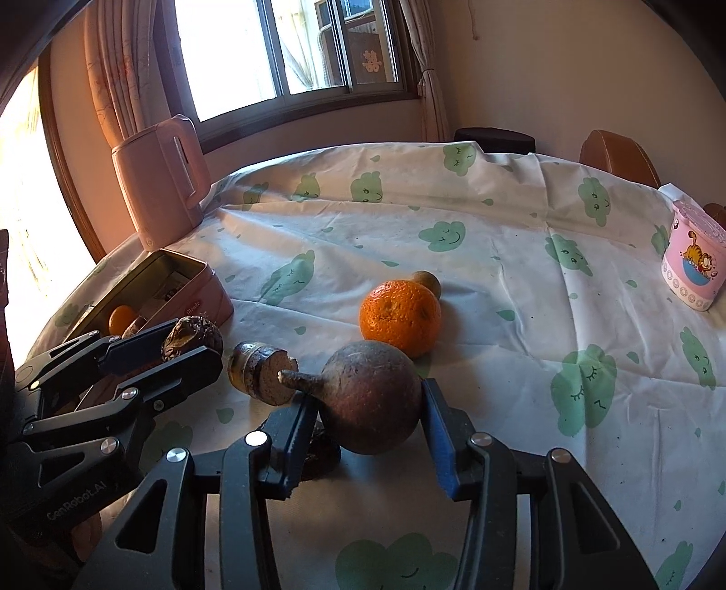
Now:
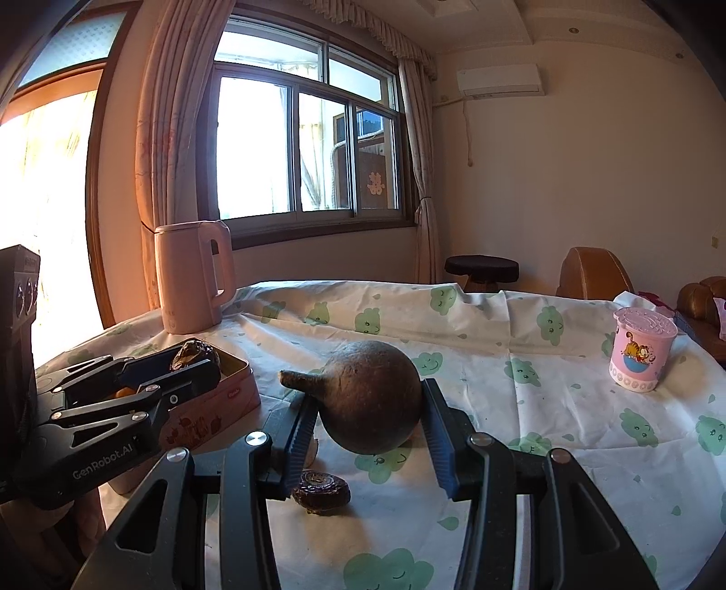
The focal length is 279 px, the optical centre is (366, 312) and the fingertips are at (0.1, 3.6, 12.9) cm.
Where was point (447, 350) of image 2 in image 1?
[469, 218]
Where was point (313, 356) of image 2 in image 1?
[299, 236]
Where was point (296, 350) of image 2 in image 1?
[279, 234]
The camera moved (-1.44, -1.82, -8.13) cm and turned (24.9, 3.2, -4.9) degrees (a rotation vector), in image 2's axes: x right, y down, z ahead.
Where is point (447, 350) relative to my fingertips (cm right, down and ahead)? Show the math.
In image 1: (469, 218)
Lens distortion: small
Without the rotation = (469, 218) rotated by (-24.9, -3.2, 4.9) degrees = (450, 351)
Parallax in x = 450 - 447 = 3 px, too small to triangulate
Depth by eye ~ 37.4 cm
Right of the camera ~ 11.2 cm
Down from the camera ~ 5.2 cm
From the fingertips = (right, down, depth) - fingertips = (11.2, 5.2, 37.4) - (0.1, 3.6, 12.9) = (11.1, 1.6, 24.5) cm
Between the fingers? no
